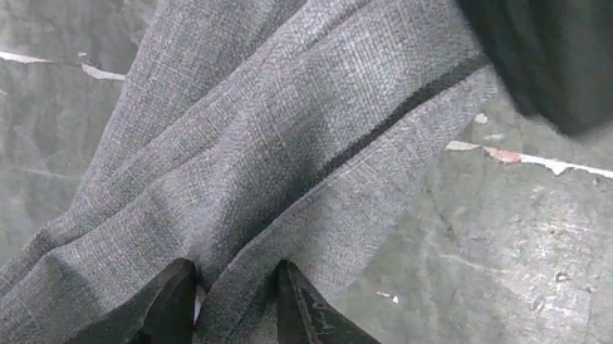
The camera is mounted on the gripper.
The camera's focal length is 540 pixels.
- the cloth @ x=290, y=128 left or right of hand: Right
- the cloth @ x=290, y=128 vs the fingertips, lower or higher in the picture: Higher
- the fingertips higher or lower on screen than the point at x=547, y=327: Higher
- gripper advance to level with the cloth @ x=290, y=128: 0.021 m
